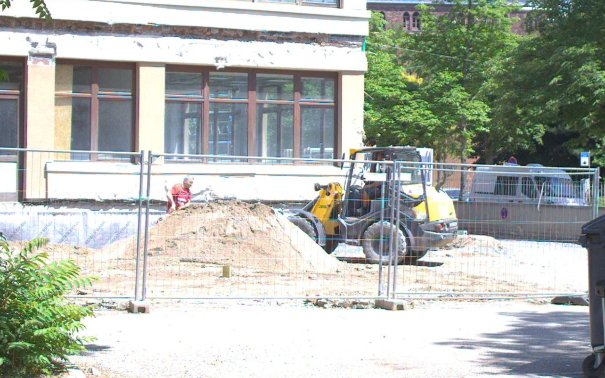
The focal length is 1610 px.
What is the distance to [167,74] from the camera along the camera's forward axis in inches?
1615

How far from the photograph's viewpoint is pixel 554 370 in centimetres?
1431

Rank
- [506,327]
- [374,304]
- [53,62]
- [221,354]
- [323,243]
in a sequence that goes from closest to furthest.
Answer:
[221,354]
[506,327]
[374,304]
[323,243]
[53,62]

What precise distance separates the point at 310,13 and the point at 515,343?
2658cm

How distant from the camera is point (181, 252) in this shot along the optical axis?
31441mm

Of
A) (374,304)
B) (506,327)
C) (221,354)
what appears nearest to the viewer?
(221,354)

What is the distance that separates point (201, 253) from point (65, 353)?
1878cm

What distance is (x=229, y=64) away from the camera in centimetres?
4188

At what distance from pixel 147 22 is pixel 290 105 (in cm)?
466

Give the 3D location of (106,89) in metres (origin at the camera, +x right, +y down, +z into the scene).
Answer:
(-4.89, -2.47, 40.44)

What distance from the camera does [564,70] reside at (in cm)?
5299

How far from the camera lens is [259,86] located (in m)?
49.0

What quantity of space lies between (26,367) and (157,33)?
2945cm

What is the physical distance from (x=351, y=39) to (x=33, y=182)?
9554 mm

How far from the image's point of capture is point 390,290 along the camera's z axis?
1012 inches

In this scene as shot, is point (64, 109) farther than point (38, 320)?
Yes

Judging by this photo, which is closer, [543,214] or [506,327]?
[506,327]

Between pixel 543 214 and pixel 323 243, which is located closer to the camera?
pixel 323 243

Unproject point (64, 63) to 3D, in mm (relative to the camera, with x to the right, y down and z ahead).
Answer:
(-5850, -3068, 39772)

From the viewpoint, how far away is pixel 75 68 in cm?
4020

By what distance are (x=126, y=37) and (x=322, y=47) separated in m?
5.55

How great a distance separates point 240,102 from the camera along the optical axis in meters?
42.0

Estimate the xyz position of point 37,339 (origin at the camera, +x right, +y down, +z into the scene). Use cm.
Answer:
(-195, 110, 1194)
